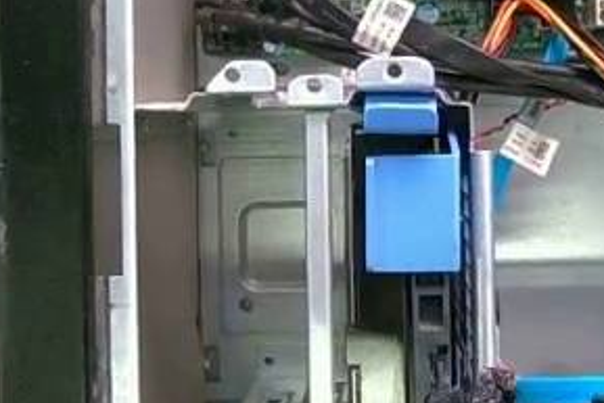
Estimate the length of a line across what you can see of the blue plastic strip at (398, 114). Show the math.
Actual size ~ 1.6 cm
Edge pixels: (362, 114), (437, 114)
Size in pixels = 437 - 362 = 75 px
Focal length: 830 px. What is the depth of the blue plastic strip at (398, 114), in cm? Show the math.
Distance from the camera = focal length * actual size / size in pixels = 830 * 1.6 / 75 = 17.7 cm
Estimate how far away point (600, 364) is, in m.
0.342
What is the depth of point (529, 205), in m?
0.344
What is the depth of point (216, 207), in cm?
33.6
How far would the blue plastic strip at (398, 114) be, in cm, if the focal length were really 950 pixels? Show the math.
Distance from the camera = focal length * actual size / size in pixels = 950 * 1.6 / 75 = 20.3 cm
